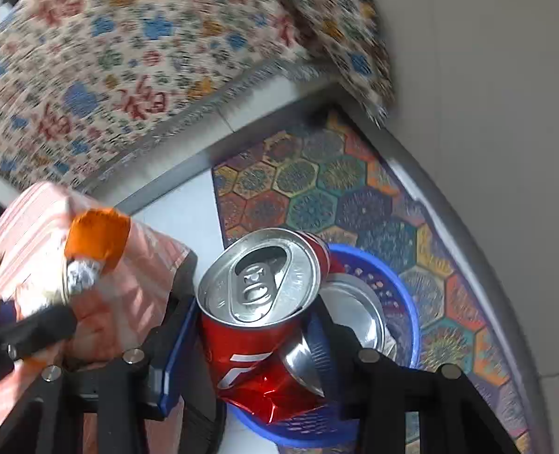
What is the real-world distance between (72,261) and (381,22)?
49.5 cm

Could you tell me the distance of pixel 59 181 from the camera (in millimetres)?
691

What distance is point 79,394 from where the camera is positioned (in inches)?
2.10

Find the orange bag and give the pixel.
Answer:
(97, 238)

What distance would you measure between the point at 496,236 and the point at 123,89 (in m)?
0.829

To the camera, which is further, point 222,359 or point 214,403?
point 214,403

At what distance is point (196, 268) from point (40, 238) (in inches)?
19.65

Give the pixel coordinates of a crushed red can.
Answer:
(251, 322)

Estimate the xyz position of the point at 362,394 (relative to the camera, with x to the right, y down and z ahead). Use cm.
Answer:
(2.3, 4.4, 6.5)

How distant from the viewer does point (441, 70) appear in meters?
0.297

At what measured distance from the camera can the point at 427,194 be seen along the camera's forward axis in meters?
0.601

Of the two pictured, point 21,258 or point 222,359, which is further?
point 21,258

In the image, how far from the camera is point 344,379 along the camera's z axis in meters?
0.071

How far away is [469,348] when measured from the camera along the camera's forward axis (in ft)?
1.362

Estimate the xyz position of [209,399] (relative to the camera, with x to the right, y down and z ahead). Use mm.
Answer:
(-142, 375, 528)

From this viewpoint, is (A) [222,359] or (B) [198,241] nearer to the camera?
(A) [222,359]

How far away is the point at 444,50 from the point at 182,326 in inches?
15.35

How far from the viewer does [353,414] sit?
2.47 inches

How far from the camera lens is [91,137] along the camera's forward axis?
634mm
